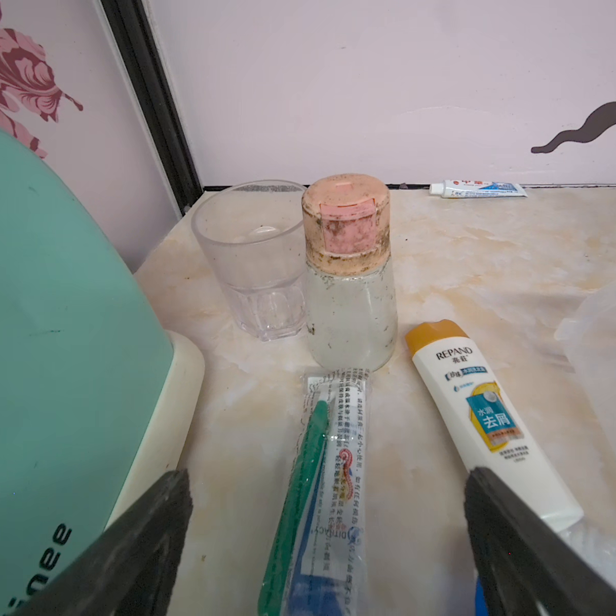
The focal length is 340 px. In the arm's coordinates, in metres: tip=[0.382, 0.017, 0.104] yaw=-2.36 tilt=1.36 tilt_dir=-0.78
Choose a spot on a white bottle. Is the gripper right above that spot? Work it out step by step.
White bottle: at (491, 437)
Spot straight below the gripper: (338, 579)
Gap right in the picture ≈ 0.080 m
Gap up in the picture ≈ 0.050 m
Picture right, in the arm's axes = (cos(yaw), sin(yaw)) = (cos(-2.36), sin(-2.36)) = (-0.710, -0.704)
Picture up, in the arm's axes = (-sin(yaw), cos(yaw)) = (0.704, -0.710)
Move = gap right · picture right + gap up · picture up = 0.080 · (-0.710, -0.704) + 0.050 · (0.704, -0.710) = (-0.022, -0.092) m
Target = tip + move = (0.382, 0.017) + (-0.022, -0.092) = (0.360, -0.075) m
Distance to move = √((-0.022)² + (-0.092)²) = 0.095 m
Lined up (within 0.02 m)? 0.095 ≥ 0.02, so no
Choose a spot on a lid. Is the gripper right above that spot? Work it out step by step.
Lid: at (347, 201)
Spot straight below the gripper: (338, 579)
Gap right in the picture ≈ 0.016 m
Gap up in the picture ≈ 0.118 m
Picture right, in the arm's axes = (cos(yaw), sin(yaw)) = (cos(-2.36), sin(-2.36)) = (-0.710, -0.704)
Picture up, in the arm's axes = (-sin(yaw), cos(yaw)) = (0.704, -0.710)
Move = gap right · picture right + gap up · picture up = 0.016 · (-0.710, -0.704) + 0.118 · (0.704, -0.710) = (0.072, -0.095) m
Target = tip + move = (0.382, 0.017) + (0.072, -0.095) = (0.454, -0.078) m
Distance to move = √(0.072² + (-0.095)²) = 0.119 m
Lined up (within 0.02 m)? 0.119 ≥ 0.02, so no
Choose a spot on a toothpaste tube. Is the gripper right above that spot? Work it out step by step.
Toothpaste tube: at (454, 189)
Spot straight below the gripper: (338, 579)
Gap right in the picture ≈ 0.147 m
Gap up in the picture ≈ 0.336 m
Picture right, in the arm's axes = (cos(yaw), sin(yaw)) = (cos(-2.36), sin(-2.36)) = (-0.710, -0.704)
Picture up, in the arm's axes = (-sin(yaw), cos(yaw)) = (0.704, -0.710)
Move = gap right · picture right + gap up · picture up = 0.147 · (-0.710, -0.704) + 0.336 · (0.704, -0.710) = (0.132, -0.342) m
Target = tip + move = (0.382, 0.017) + (0.132, -0.342) = (0.514, -0.325) m
Distance to move = √(0.132² + (-0.342)²) = 0.367 m
Lined up (within 0.02 m)? 0.367 ≥ 0.02, so no
